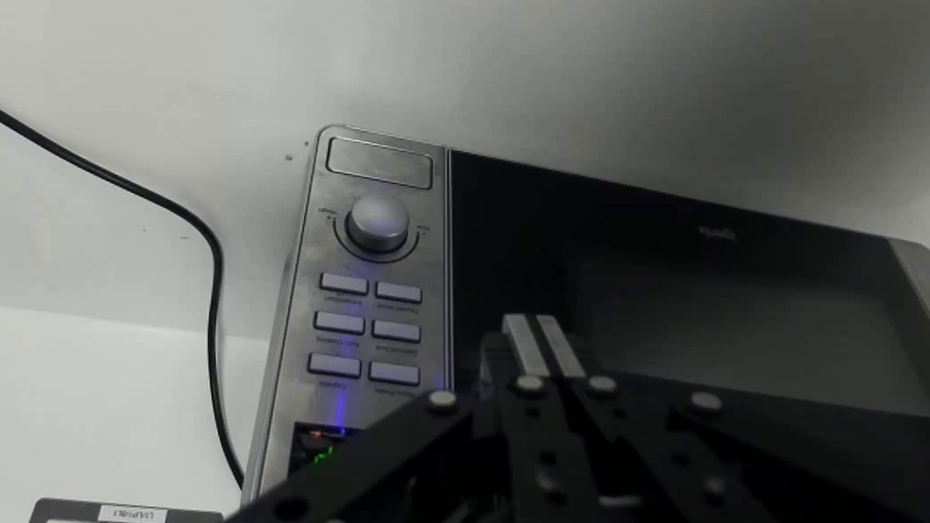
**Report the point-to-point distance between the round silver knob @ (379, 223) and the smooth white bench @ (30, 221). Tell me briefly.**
Close to 30.9 centimeters.

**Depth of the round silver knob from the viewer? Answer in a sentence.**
The camera is 30.5 centimeters from the round silver knob.

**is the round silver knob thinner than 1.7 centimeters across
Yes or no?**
no

